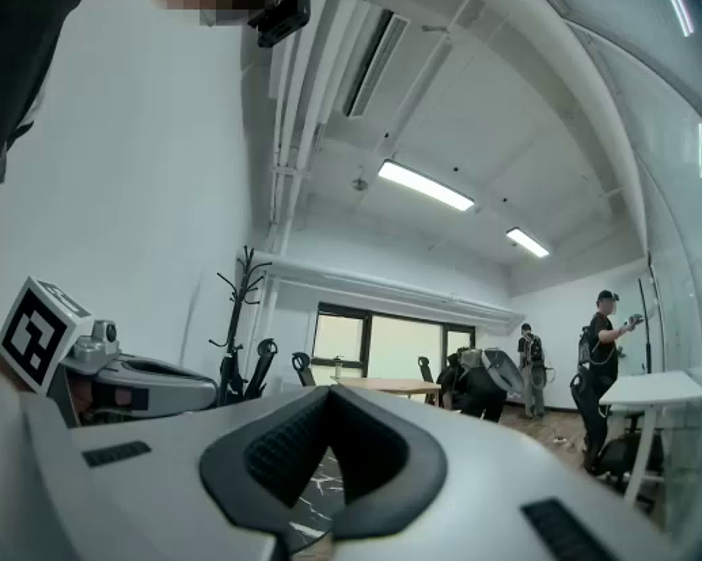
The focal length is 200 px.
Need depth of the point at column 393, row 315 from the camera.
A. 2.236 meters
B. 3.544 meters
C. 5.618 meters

B

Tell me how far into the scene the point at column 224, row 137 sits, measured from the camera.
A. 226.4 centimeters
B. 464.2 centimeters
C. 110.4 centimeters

C

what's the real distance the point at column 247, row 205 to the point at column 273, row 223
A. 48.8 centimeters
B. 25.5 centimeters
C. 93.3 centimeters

A

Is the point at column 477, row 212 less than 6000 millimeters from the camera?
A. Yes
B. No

A

